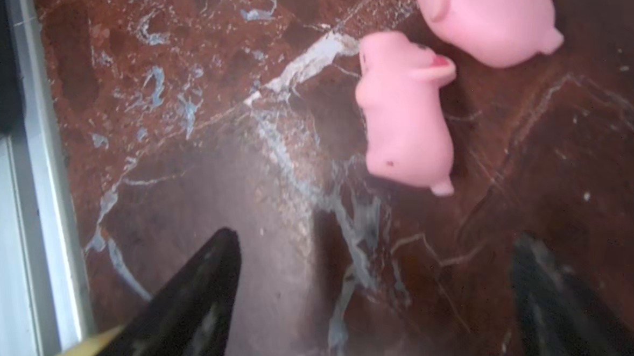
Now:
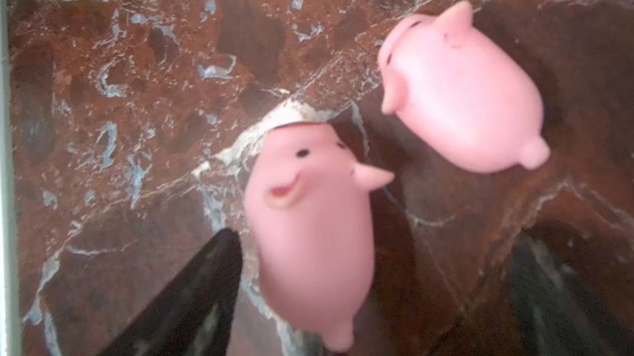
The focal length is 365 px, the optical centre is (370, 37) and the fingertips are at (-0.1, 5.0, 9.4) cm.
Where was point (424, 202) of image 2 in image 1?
[457, 103]
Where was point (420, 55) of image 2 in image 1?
out of view
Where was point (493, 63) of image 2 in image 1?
out of view
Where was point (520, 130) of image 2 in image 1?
[540, 24]
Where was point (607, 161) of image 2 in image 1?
[599, 57]
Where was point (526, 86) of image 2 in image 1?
out of view
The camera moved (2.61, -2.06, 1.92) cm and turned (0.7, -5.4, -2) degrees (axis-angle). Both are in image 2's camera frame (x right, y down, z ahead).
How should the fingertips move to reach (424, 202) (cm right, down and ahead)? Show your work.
In image 1: (457, 103)
Lens distortion: small
With the camera's turn undone = (457, 103) rotated by (-0.7, 5.4, 2) degrees = (492, 113)
Shift in y = 113 − 202 = -89 px
Pixels from centre = 113 − 37 = 76 px
Depth = (focal length × move down − pixels from centre × move ahead) / shift = (365 × (-2.06) − 76 × 1.92) / (-89) = (-751.9 − 145.92) / (-89) = -897.82 / (-89) = 10.1 cm
Right of the camera ≈ 1.5 cm
Down from the camera ≈ 4.3 cm
Offset = (right, down, depth) − fingertips = (1.5, 4.3, 10.1) − (-0.1, 5.0, 9.4) = (1.6, -0.7, 0.7) cm
Between the fingers? maybe
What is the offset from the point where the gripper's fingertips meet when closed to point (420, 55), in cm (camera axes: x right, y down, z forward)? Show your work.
In image 1: out of view, so can't triangulate
Depth ≈ 9.3 cm
Right of the camera = (x − centre x) × depth / focal length = (420 − 370) × 9.3 / 365 = 1.3 cm
Down from the camera = (y − centre y) × depth / focal length = (55 − 37) × 9.3 / 365 = 0.5 cm
Offset = (right, down, depth) − fingertips = (1.3, 0.5, 9.3) − (-0.1, 5.0, 9.4) = (1.4, -4.5, -0.1) cm
Between the fingers? no
